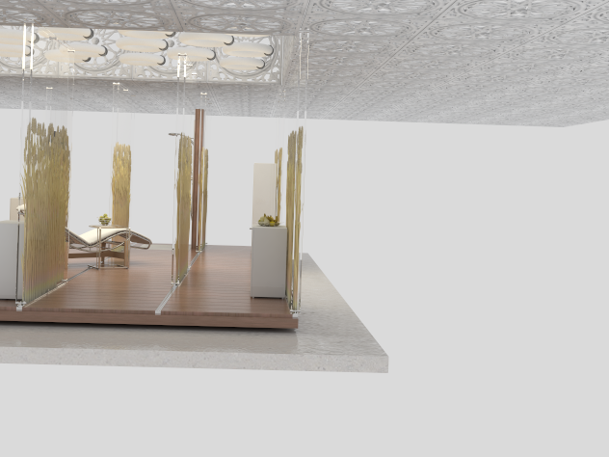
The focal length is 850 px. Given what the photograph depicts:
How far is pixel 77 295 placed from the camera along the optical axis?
28.1 feet

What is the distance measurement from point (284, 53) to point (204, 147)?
2005 mm

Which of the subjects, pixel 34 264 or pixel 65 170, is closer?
pixel 34 264

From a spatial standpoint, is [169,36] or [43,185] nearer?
[43,185]

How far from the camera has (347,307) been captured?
31.4ft

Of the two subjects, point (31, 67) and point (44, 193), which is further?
point (44, 193)

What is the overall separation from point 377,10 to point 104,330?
3.79 meters

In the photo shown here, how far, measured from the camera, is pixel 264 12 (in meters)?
7.92

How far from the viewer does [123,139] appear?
13.3 m

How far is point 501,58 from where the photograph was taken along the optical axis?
1043 cm

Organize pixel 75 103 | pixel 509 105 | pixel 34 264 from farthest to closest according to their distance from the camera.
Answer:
1. pixel 75 103
2. pixel 509 105
3. pixel 34 264

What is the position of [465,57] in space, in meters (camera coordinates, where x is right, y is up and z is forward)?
(1.97, 2.09, 10.42)

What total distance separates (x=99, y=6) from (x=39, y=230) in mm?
2214

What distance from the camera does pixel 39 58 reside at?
786 cm

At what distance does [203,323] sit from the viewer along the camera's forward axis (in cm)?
775

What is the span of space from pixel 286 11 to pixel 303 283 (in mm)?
4641

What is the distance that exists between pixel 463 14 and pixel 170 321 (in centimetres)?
388

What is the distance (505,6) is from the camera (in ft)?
24.5

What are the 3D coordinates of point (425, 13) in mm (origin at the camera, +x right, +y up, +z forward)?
(1108, 1974, 7787)

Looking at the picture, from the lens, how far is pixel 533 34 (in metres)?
8.73

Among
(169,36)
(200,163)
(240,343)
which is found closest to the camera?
(240,343)

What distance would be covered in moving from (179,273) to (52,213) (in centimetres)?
162

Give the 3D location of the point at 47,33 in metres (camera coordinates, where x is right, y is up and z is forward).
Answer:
(-2.49, 1.89, 8.11)
